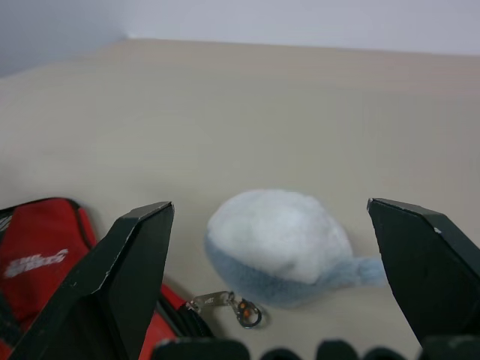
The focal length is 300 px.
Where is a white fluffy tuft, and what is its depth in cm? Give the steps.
Position in the image: (280, 232)
Opposite edges: (215, 213), (352, 254)
Span in pixels = √((352 - 215)² + (254 - 213)²) = 143 px
Physical span ≈ 7.4 cm
Depth = focal length · physical span / span in pixels = 300 · 7.4 / 143 = 15.5 cm
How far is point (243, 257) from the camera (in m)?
0.148
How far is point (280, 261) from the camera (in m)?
0.138
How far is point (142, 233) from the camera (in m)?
0.075
